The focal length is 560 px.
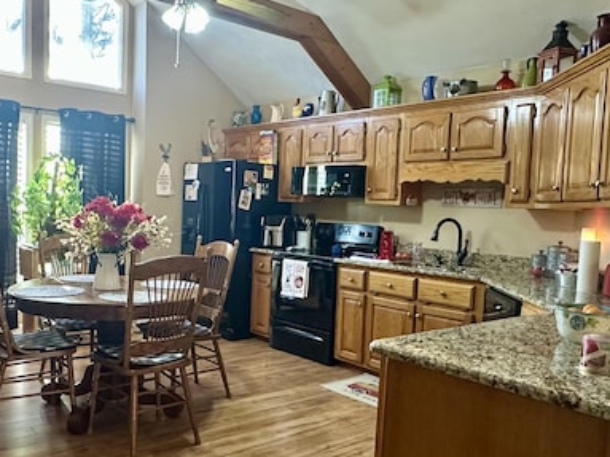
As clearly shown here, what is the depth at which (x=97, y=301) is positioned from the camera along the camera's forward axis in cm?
278

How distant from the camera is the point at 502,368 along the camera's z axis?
57.3 inches

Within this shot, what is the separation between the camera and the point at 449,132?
434 centimetres

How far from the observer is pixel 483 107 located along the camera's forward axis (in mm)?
4147

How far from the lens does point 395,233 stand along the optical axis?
5037 millimetres

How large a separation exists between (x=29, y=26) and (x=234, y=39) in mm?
1921

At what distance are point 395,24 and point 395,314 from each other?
2.20m

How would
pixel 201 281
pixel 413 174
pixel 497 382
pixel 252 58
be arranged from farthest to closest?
pixel 252 58, pixel 413 174, pixel 201 281, pixel 497 382

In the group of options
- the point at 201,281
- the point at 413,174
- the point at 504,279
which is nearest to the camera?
the point at 201,281

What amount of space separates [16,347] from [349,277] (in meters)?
2.58

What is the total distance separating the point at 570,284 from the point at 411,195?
62.6 inches

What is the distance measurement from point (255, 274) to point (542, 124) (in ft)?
9.35

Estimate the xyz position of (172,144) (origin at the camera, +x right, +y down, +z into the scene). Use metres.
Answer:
(-1.40, -0.89, 5.81)

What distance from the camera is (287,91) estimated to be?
230 inches

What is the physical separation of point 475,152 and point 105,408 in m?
3.07

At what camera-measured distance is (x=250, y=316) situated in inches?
215

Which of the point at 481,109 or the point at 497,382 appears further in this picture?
the point at 481,109

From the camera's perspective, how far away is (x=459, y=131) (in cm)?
429

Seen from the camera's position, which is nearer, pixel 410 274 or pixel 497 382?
pixel 497 382

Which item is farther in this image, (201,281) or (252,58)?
(252,58)

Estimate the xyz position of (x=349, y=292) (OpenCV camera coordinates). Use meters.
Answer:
(0.35, 0.52, 4.57)

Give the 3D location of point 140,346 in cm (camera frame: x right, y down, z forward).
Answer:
(-87, 62, 285)

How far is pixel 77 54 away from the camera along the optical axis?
5298 mm
